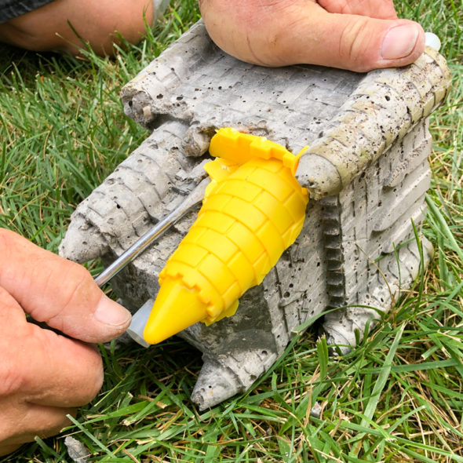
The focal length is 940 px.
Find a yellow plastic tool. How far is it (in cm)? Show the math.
Location: (230, 233)
Edges: (156, 343), (280, 145)
Apparent span = sqrt((280 - 156)**2 + (343 - 145)**2) = 234 px
True span ~ 11.0 cm
Distance from the camera = focal length * true span / apparent span = 940 * 11.0 / 234 = 44.2 cm
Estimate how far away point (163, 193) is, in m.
0.50
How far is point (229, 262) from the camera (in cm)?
43.6
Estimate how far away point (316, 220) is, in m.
0.47
